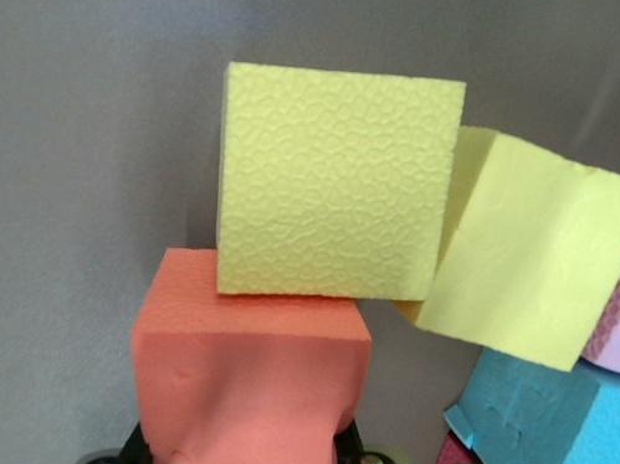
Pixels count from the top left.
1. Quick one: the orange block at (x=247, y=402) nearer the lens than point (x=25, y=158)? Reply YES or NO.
YES
